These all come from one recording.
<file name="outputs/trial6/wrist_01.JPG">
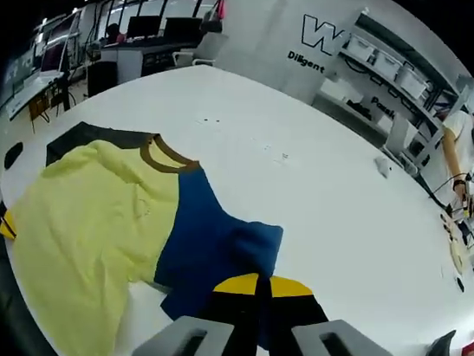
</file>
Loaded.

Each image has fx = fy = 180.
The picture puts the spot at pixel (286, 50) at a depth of 199.0 centimeters.
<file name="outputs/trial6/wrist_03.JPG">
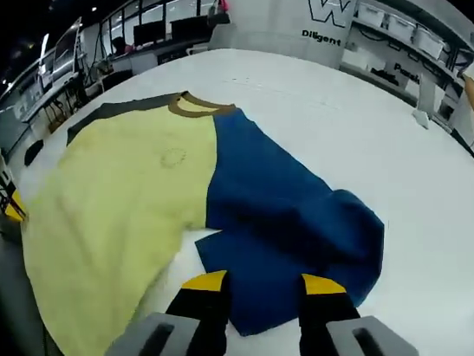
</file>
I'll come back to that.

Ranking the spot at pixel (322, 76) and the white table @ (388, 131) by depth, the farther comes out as the spot at pixel (322, 76).
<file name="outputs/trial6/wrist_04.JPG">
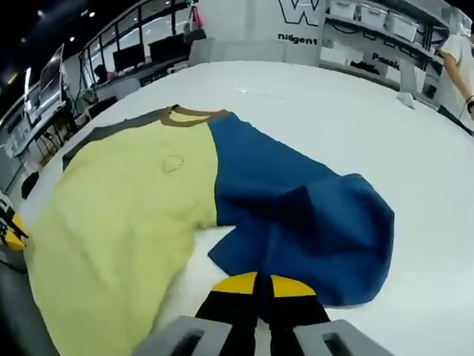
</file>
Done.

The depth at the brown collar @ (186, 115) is 32.0 centimeters.
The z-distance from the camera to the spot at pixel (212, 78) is 55.8 centimeters.
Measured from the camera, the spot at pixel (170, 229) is 14.2 centimeters away.
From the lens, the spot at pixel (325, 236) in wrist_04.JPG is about 10.9 centimeters away.
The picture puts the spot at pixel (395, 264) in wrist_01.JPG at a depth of 27.0 centimeters.
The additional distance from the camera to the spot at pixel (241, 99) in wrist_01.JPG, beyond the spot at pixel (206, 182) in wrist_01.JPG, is 32.3 centimeters.
